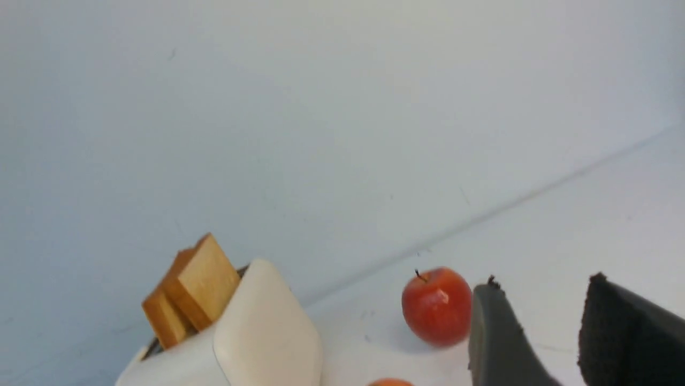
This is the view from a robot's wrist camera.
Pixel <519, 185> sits 76.1 cm from the camera.
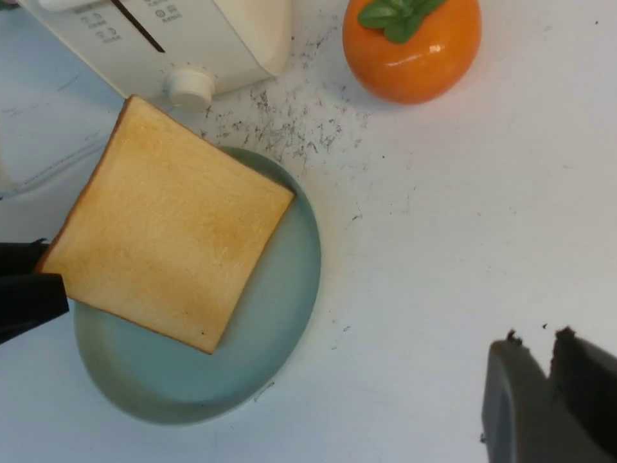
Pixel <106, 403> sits 39.2 cm from the camera.
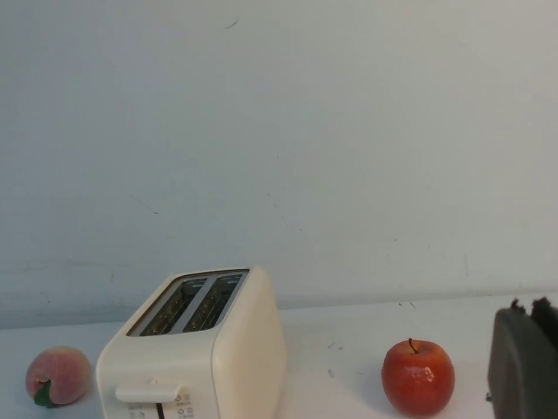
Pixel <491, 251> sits 77.3 cm from the camera.
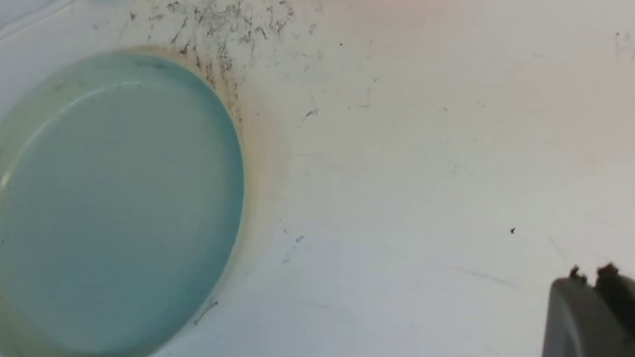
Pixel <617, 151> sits 29.4 cm from the camera.
